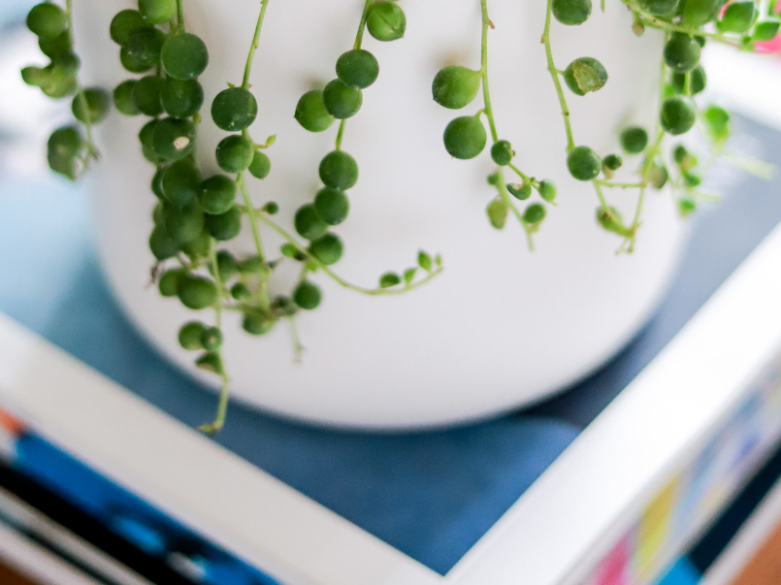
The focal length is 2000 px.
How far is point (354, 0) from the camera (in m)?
0.307
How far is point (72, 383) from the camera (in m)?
0.377
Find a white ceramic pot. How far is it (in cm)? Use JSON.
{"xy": [398, 121], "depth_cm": 32.0}
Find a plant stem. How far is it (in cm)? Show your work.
Location: (341, 279)
Opposite edges: (259, 217), (413, 290)
Apparent size = √((413 - 259)² + (290 - 217)²) = 170 px
True size ≈ 2.9 cm
Distance from the camera = focal length · true size / apparent size = 2000 · 2.9 / 170 = 34.1 cm
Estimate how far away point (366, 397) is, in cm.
36.2
